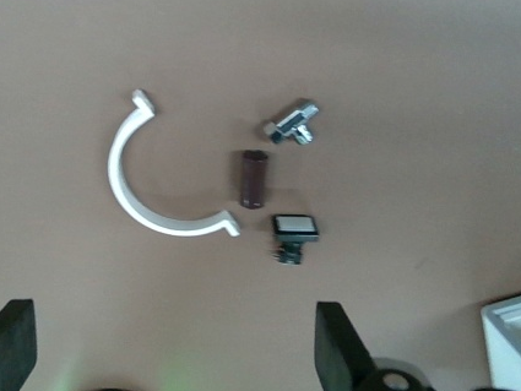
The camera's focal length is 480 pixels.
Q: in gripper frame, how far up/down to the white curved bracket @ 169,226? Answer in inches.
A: Shift 2.4 inches down.
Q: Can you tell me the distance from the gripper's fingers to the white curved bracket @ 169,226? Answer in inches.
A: 15.4 inches from the fingertips.
